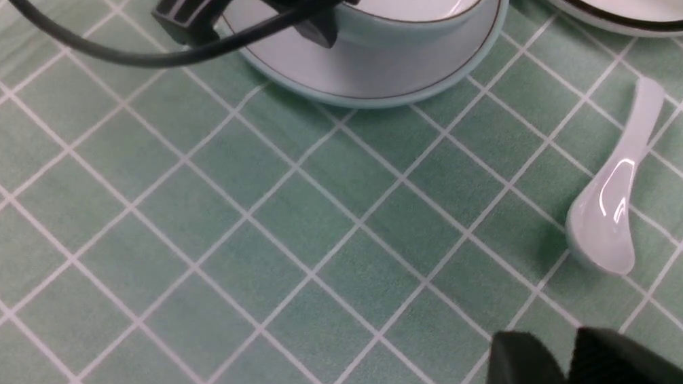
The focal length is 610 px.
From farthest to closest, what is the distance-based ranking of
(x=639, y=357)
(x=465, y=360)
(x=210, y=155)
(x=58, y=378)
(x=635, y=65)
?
(x=635, y=65) → (x=210, y=155) → (x=465, y=360) → (x=58, y=378) → (x=639, y=357)

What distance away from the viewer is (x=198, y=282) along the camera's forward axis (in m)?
0.319

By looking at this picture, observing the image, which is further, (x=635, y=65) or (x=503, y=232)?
(x=635, y=65)

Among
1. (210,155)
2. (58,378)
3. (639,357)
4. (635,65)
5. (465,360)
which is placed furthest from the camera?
(635,65)

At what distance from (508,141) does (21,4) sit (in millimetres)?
296

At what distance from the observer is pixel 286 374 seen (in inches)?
12.15

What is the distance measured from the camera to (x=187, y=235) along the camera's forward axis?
328 millimetres

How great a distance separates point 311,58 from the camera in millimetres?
353

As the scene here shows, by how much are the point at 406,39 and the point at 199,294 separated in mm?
173

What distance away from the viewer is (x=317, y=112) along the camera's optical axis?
36.1 centimetres

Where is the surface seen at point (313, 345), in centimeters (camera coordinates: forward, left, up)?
(31.5, 1.5, -7.9)

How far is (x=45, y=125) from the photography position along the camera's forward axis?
0.340 meters

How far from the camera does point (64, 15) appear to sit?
1.195 feet

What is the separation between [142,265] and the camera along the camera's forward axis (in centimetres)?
31.9

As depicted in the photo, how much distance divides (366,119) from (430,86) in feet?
0.135

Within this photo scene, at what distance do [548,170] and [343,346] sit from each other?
0.160 metres

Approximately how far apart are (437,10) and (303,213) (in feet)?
0.432

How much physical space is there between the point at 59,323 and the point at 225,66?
0.168 metres

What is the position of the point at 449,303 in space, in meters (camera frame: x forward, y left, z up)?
(0.331, -0.058, -0.060)

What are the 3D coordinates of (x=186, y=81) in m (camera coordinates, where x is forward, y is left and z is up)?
(0.358, 0.090, 0.064)

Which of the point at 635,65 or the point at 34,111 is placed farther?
the point at 635,65

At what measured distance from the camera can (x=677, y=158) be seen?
378mm

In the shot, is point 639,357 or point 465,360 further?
point 465,360
